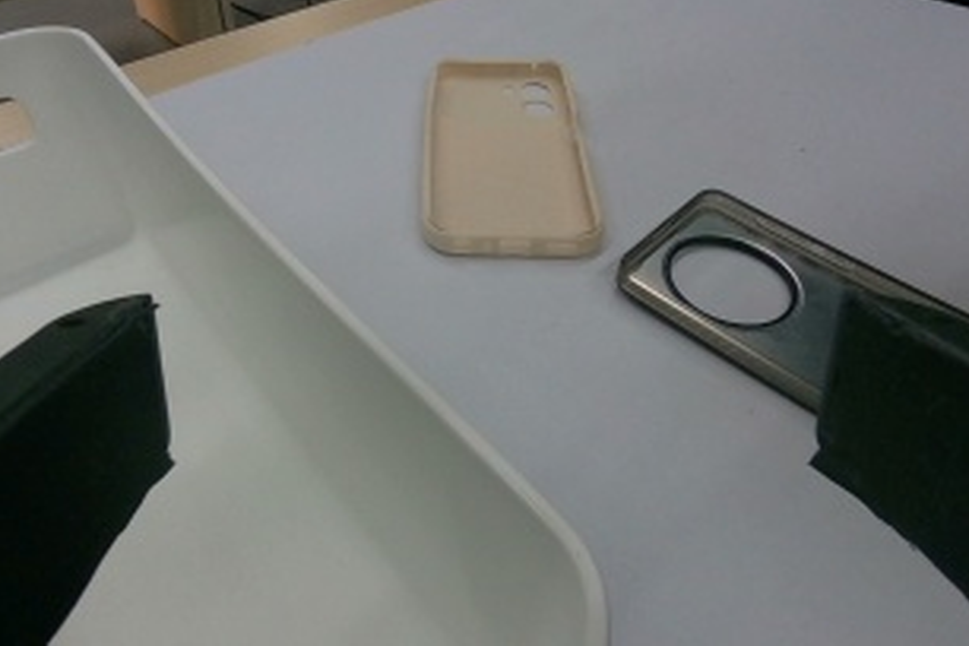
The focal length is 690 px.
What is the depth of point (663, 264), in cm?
29.8
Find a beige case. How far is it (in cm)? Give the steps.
Location: (508, 191)
Edge pixels: (425, 158), (584, 158)
Size in pixels = 584 - 425 = 159 px
Real size ~ 8.3 cm
Distance from the camera = focal length * real size / size in pixels = 690 * 8.3 / 159 = 36.0 cm
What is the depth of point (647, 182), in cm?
34.7
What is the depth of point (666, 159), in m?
0.362
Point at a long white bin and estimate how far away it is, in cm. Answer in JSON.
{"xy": [340, 527], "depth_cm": 20.9}
